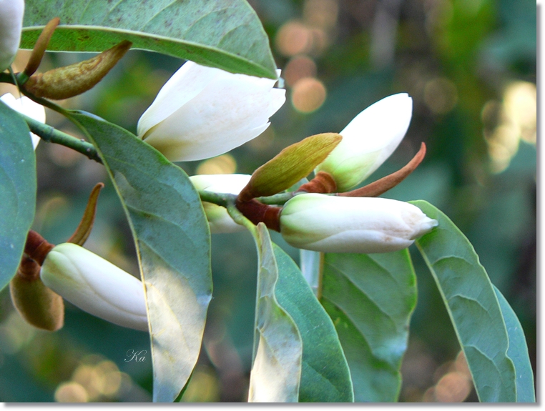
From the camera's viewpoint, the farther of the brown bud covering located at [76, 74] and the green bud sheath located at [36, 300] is the green bud sheath.
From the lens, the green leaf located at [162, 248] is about 0.203 metres away.
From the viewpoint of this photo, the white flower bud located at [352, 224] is 0.200 metres away.
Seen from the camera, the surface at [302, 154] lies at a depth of 0.205 metres.
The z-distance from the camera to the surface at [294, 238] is 0.207 metres.
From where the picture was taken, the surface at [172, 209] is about 0.201 metres away.
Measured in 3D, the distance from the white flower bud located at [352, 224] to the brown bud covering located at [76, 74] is 0.065 metres.
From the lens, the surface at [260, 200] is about 0.216 metres away.
